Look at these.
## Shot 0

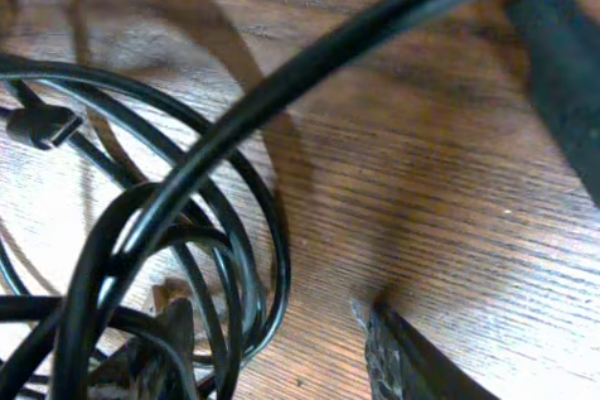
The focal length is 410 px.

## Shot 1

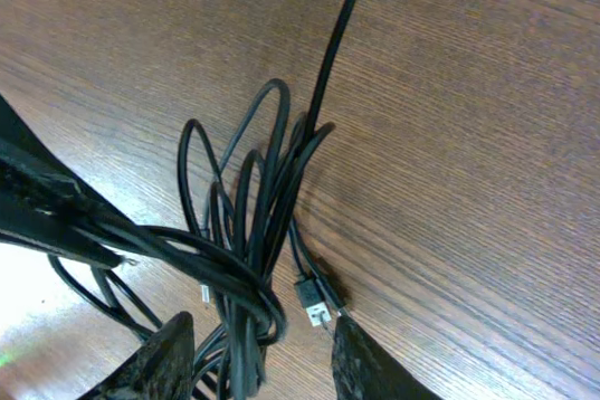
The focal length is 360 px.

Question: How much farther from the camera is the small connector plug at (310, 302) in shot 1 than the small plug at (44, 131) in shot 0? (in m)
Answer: 0.130 m.

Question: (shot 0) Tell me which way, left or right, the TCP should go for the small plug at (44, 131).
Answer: Left.

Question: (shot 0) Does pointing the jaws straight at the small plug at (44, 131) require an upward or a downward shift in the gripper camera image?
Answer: Up.

